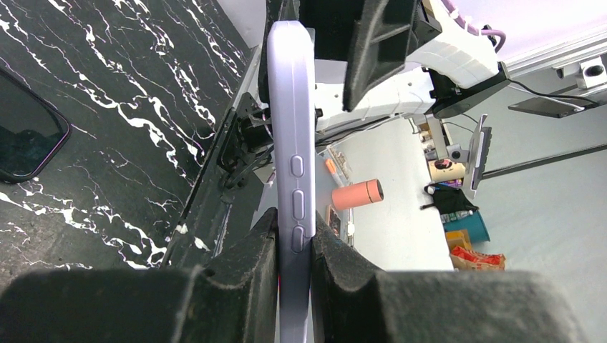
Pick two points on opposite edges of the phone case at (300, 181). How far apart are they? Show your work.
Actual size ≈ 1.2 cm
Edges: (276, 182), (314, 181)
Size in the image = sqrt((314 - 276)^2 + (182 - 181)^2) = 38 px
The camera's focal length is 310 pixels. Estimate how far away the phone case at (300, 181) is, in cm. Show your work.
Distance from the camera = focal length * actual size / size in the image = 310 * 1.2 / 38 = 9.8 cm
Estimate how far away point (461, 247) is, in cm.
235.0
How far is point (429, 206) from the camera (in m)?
2.53
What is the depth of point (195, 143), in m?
0.45
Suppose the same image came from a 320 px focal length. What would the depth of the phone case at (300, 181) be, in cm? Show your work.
Distance from the camera = focal length * actual size / size in the image = 320 * 1.2 / 38 = 10.1 cm
